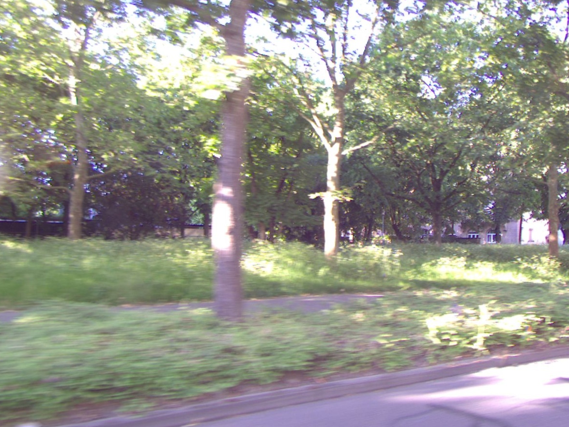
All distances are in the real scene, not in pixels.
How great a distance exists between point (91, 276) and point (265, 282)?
149 inches

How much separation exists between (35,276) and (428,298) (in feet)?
24.3

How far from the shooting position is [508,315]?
22.5 ft

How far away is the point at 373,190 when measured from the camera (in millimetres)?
27962

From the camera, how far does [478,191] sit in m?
25.6

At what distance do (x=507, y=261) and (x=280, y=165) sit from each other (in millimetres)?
9830

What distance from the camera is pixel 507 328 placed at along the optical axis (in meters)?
6.66

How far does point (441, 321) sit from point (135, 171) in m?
21.0

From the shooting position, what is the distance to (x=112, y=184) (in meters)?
24.7

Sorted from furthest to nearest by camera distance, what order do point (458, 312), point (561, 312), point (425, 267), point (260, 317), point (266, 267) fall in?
point (425, 267) > point (266, 267) > point (561, 312) > point (458, 312) > point (260, 317)

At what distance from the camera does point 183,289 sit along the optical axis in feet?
32.9

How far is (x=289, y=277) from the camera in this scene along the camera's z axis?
449 inches

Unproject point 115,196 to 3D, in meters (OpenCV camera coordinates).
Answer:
(-8.68, -0.84, 24.65)

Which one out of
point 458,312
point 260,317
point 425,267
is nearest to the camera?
point 260,317

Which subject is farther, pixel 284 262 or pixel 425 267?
pixel 425 267

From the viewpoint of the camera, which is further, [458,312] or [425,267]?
[425,267]

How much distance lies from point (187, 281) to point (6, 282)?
3.44 m

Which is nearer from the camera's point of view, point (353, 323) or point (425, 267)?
point (353, 323)

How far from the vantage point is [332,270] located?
13.7m

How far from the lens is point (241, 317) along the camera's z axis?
20.6 feet

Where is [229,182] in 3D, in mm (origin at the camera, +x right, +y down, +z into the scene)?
(-685, -366, 5989)

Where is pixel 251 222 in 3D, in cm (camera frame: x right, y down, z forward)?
(-119, 31, 1717)

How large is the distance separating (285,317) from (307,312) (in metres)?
0.72
